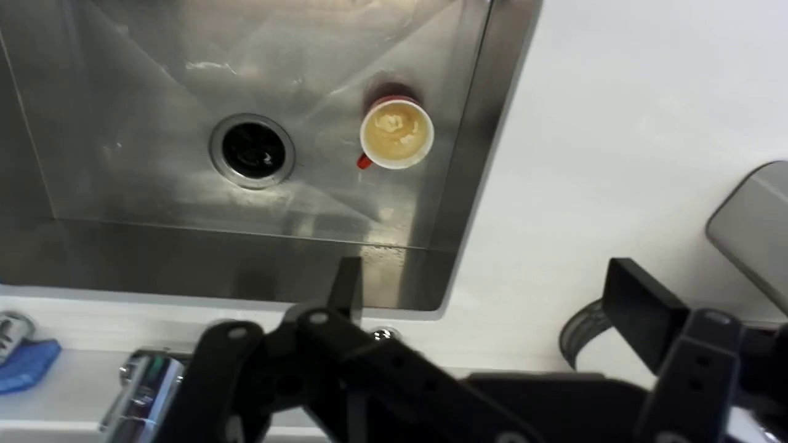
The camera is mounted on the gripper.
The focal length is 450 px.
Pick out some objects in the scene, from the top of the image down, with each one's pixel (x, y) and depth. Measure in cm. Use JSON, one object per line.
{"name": "stainless steel sink", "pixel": [112, 109], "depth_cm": 59.1}
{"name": "black round object", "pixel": [253, 150], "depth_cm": 63.9}
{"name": "red mug", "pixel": [367, 158], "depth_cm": 59.8}
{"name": "silver metal appliance", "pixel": [750, 228], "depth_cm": 49.4}
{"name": "black round object", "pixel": [591, 321], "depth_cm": 61.1}
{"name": "blue sponge", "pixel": [29, 363], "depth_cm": 54.4}
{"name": "chrome faucet", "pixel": [150, 378], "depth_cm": 43.8}

